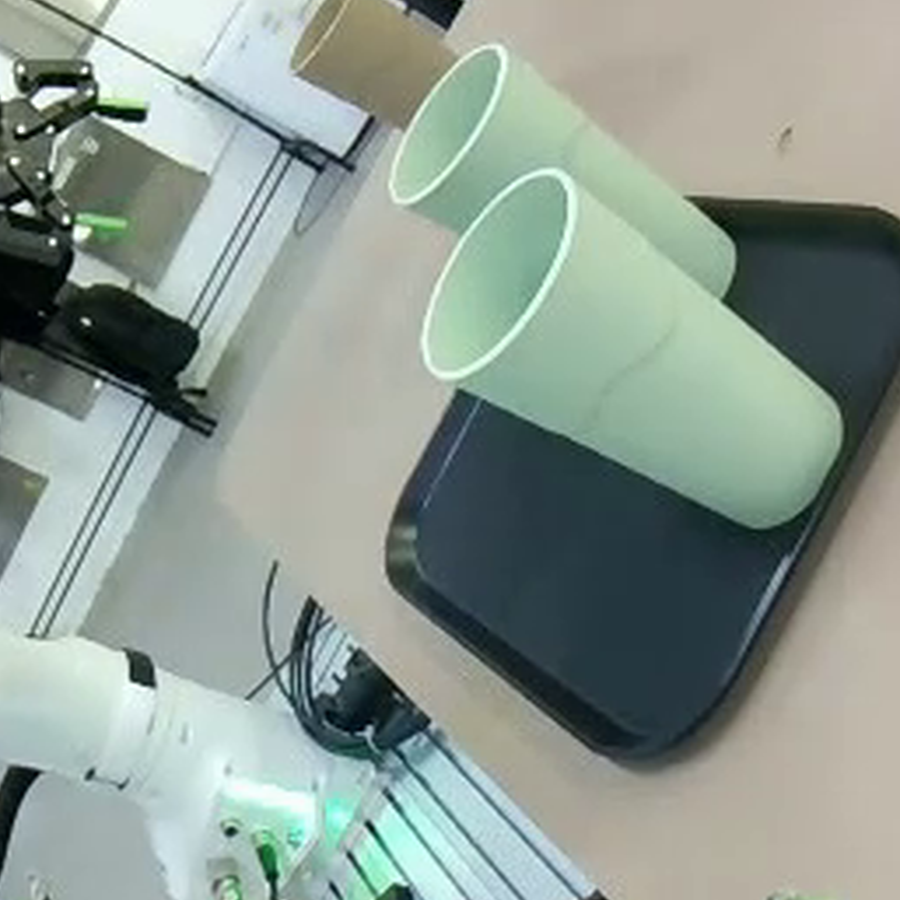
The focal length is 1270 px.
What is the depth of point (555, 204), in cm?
46.5
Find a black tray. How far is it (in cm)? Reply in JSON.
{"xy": [604, 593], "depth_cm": 59.4}
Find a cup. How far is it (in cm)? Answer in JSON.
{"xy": [558, 313], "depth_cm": 41.7}
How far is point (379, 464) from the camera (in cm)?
86.3
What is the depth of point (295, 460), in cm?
100.0
